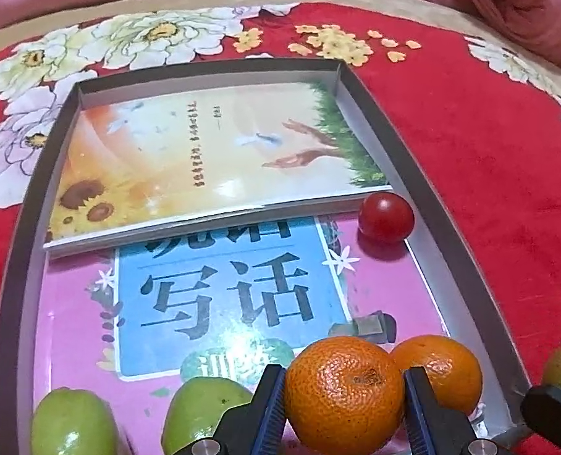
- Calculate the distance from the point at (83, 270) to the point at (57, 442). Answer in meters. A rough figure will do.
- around 0.10 m
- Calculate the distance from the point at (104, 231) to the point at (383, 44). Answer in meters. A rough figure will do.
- around 0.33 m
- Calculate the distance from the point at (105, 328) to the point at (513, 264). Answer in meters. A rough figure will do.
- around 0.23 m
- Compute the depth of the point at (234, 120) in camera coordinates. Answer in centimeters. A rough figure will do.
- around 26 cm
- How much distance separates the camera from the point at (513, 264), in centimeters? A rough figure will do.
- around 20 cm
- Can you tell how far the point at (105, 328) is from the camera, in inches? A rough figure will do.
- around 7 in
